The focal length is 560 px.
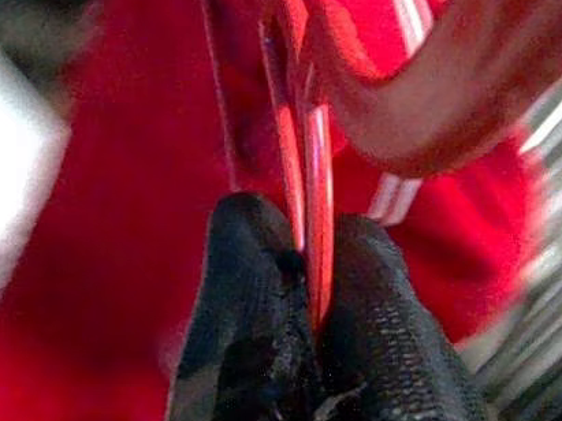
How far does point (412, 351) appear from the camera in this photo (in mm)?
62

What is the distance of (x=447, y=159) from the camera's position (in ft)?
0.213

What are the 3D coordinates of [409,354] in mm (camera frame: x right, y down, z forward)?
(14, 16, 62)

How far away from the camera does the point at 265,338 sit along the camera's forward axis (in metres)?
0.061

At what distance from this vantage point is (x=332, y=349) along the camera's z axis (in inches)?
2.54

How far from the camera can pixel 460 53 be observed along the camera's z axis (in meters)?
0.059

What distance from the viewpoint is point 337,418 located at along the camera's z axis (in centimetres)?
6.0

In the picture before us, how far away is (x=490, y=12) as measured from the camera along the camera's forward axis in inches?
2.21

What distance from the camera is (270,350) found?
2.37 inches

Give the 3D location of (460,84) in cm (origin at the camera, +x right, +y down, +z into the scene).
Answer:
(1.9, -1.4, 6.0)

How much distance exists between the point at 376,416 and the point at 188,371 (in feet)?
0.068

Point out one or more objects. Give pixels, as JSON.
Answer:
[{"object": "thin red wire hanger", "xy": [301, 155]}]
